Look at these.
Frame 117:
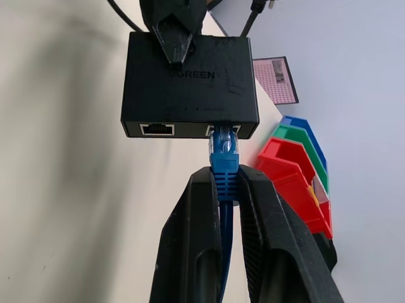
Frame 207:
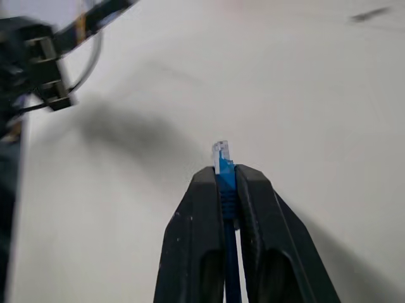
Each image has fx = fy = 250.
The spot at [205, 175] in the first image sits 4 inches from the camera.
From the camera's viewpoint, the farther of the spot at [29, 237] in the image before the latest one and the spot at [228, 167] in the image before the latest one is the spot at [29, 237] in the image before the latest one.
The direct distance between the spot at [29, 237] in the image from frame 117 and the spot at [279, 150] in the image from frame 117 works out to 18 inches.
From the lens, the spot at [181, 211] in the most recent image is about 3 inches away.
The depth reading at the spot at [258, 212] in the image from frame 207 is 3 inches.
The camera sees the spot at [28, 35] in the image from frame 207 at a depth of 6 inches.
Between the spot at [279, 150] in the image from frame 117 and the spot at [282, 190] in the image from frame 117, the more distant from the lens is the spot at [279, 150] in the image from frame 117.
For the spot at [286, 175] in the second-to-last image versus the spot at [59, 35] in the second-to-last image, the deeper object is the spot at [286, 175] in the second-to-last image.
